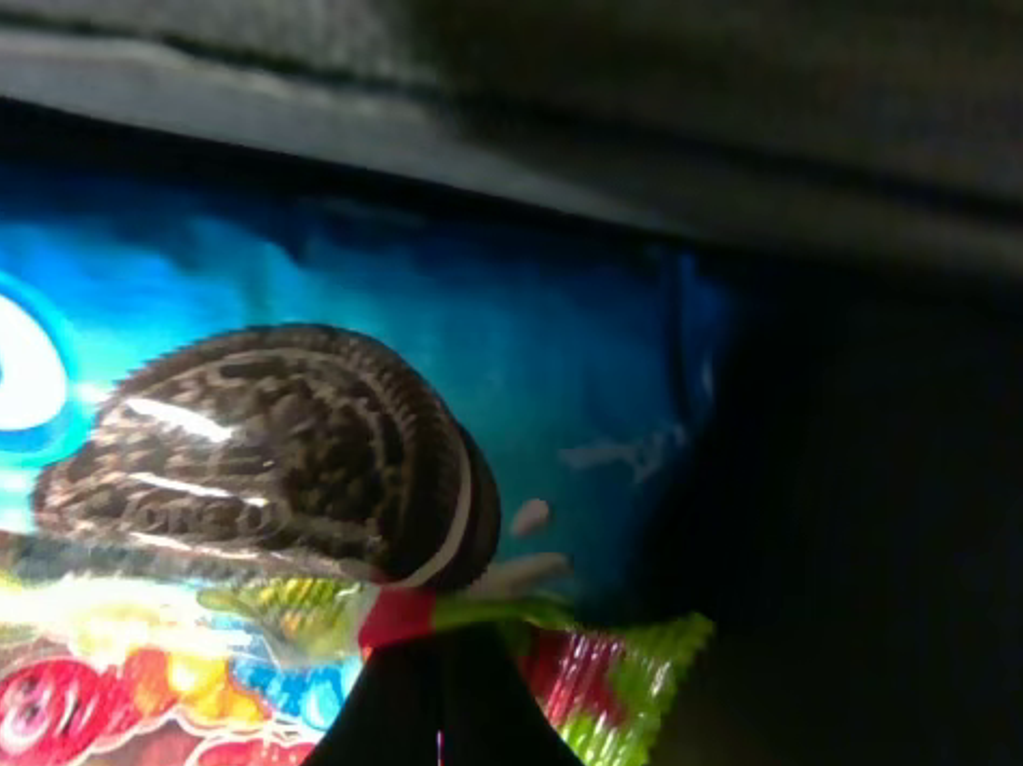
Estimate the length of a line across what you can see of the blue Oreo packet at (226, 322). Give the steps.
Real span ~ 3.6 cm
Opposite edges: (197, 545), (245, 186)
Span in pixels = sqrt((245 - 197)**2 + (545 - 186)**2) = 362 px
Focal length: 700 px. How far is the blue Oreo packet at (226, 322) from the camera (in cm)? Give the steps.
Distance = focal length * real span / span in pixels = 700 * 3.6 / 362 = 7.0 cm
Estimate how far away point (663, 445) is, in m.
0.080
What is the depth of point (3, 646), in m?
0.104
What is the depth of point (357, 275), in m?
0.072
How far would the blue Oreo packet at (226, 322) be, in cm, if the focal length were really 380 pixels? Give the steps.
Distance = focal length * real span / span in pixels = 380 * 3.6 / 362 = 3.8 cm
